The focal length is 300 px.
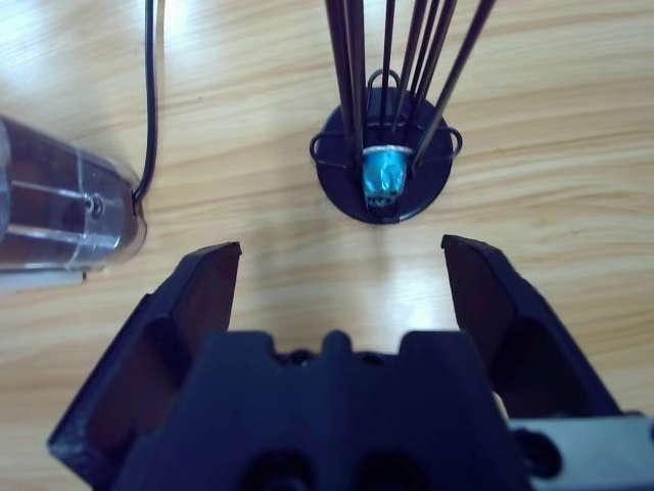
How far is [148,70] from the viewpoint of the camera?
26.8cm

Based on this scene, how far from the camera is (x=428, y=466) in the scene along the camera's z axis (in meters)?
0.04

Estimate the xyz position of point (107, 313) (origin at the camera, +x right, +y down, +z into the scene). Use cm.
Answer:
(-20.8, 4.9, 27.6)

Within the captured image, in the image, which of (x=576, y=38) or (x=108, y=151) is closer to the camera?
(x=576, y=38)

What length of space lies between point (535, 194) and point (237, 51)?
282 mm

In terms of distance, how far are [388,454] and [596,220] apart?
0.29 meters

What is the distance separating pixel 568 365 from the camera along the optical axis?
0.202ft

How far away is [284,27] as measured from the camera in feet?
0.87

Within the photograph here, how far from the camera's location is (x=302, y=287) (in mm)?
259

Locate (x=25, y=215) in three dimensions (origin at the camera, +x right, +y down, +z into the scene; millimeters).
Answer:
(-180, -26, 171)

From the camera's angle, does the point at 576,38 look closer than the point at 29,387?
Yes

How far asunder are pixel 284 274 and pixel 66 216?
0.506ft

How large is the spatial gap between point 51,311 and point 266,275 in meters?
0.21

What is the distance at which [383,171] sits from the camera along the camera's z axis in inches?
7.35

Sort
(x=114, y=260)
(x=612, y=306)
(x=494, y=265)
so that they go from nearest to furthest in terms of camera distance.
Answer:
(x=494, y=265)
(x=612, y=306)
(x=114, y=260)

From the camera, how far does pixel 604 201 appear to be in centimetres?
23.8

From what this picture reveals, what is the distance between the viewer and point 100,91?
28.0cm

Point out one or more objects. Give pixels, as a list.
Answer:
- black wire capsule stand (382, 168)
